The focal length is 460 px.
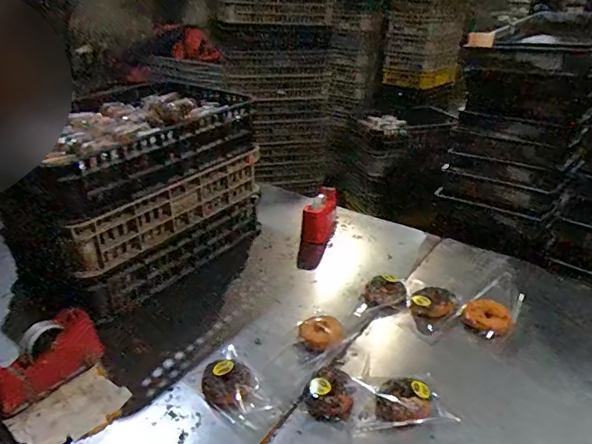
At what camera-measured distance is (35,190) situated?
2.837 feet

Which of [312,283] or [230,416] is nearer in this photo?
[230,416]

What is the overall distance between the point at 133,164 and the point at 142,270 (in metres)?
0.27

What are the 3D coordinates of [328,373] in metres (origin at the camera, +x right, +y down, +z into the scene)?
(0.063, 0.290, 0.880)

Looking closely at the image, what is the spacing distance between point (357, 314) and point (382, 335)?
79 millimetres

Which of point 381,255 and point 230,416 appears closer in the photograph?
point 230,416

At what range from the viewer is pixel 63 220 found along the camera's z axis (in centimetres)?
94.6

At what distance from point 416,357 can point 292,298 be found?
0.32 metres

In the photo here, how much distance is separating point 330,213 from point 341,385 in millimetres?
675

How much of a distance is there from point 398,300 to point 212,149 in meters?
0.60

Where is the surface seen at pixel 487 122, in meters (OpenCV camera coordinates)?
(0.638, -0.332, 1.531)

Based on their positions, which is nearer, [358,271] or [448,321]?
[448,321]

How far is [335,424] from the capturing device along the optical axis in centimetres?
81.1

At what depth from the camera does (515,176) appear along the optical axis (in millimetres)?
1530

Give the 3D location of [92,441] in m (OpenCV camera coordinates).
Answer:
(-0.355, 0.383, 0.800)

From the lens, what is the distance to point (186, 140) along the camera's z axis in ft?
3.64

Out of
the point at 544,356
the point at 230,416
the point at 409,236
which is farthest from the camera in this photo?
the point at 409,236

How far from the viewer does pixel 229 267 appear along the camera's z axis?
1.35m

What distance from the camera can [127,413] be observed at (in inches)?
33.39

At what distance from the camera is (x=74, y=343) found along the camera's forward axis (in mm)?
911

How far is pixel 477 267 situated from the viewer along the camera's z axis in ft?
4.11

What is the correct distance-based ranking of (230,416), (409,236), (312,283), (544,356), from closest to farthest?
(230,416), (544,356), (312,283), (409,236)

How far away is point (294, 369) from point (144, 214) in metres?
0.49
